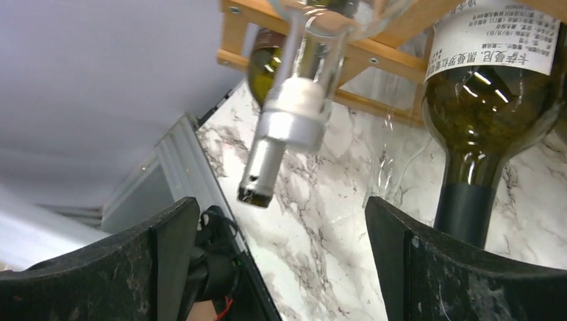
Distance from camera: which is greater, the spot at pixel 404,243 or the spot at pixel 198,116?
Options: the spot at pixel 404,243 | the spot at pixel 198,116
the spot at pixel 198,116
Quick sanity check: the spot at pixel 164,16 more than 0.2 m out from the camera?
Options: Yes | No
Yes
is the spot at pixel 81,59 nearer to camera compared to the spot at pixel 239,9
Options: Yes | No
No
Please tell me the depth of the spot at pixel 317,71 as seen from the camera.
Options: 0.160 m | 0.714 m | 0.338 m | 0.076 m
0.160 m
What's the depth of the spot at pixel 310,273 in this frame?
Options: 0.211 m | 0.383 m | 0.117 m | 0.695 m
0.383 m
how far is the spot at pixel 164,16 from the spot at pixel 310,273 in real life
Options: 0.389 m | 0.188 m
0.389 m
